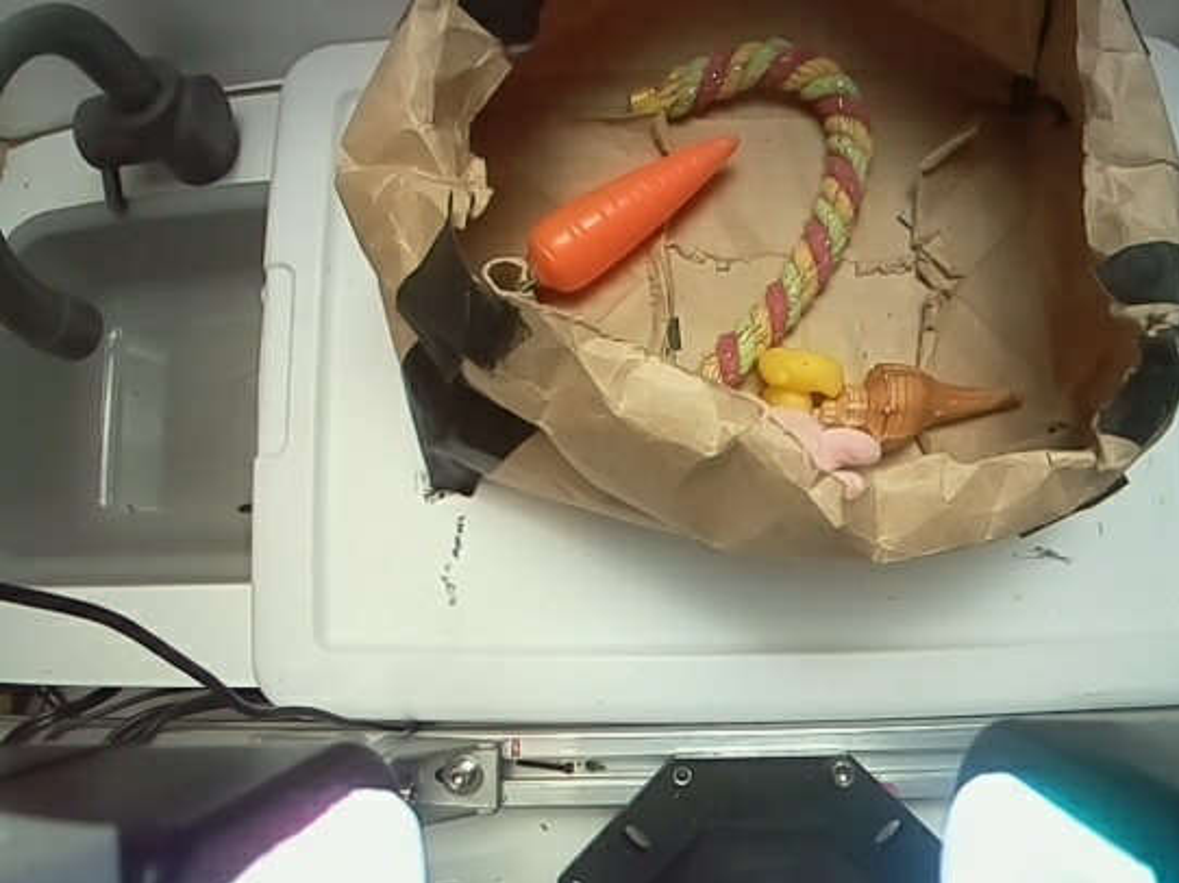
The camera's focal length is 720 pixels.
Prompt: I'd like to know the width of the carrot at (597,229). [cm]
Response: The carrot at (597,229) measures 2.5 cm across.

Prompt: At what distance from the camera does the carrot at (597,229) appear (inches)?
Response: The distance from the camera to the carrot at (597,229) is 11.0 in.

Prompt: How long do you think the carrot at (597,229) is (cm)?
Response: Measured end to end, the carrot at (597,229) is approximately 9.7 cm.

